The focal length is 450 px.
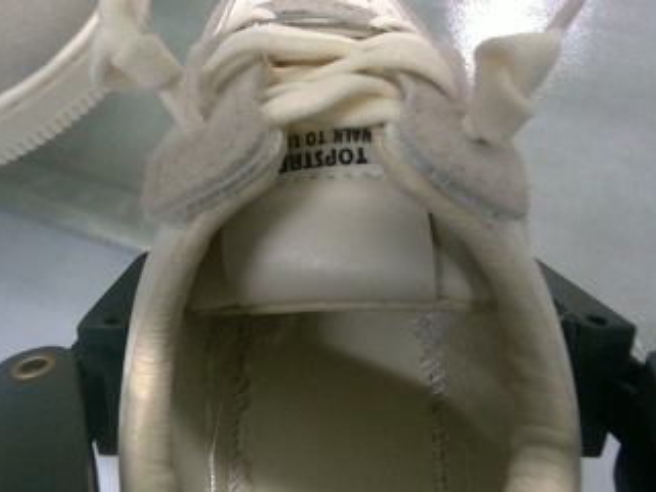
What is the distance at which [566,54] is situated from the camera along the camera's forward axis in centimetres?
21.0

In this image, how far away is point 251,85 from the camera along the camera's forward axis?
0.066 metres

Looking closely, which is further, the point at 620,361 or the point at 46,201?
the point at 46,201

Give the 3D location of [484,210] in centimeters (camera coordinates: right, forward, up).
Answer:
(2.2, 6.4, 0.5)

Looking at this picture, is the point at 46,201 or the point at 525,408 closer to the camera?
the point at 525,408

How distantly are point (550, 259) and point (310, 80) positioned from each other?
127 mm

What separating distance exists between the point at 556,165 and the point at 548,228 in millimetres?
30

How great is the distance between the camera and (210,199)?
0.201 feet

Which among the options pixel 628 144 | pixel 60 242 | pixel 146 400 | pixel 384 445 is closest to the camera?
pixel 146 400

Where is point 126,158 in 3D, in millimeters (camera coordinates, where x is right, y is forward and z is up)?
(-81, 173, 35)

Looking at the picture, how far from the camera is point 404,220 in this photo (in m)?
0.066

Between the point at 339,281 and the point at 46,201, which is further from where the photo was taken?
the point at 46,201

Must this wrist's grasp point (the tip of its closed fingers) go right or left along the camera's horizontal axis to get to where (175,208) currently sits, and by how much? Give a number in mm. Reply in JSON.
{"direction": "left", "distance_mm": 21}

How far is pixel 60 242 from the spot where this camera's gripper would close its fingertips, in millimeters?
108

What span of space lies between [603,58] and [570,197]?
0.083 meters

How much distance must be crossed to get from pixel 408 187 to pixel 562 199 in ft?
0.439

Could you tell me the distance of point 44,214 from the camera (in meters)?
0.161

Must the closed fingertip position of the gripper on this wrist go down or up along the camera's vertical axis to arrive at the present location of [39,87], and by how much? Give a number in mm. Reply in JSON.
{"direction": "up", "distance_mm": 49}

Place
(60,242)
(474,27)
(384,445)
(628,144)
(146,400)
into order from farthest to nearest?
(474,27) > (628,144) > (60,242) > (384,445) > (146,400)

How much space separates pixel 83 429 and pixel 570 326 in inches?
2.69

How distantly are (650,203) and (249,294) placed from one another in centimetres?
17.1

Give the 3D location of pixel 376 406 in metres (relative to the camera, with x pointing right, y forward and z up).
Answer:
(0.008, 0.080, -0.029)

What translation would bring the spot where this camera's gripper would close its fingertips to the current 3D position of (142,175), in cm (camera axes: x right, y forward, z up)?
(-7.2, 5.7, 3.4)

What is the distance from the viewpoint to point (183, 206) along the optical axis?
0.200ft

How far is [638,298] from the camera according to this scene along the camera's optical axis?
0.156 m

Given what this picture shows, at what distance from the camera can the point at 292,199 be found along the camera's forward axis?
0.217 feet

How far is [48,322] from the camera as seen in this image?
0.143m
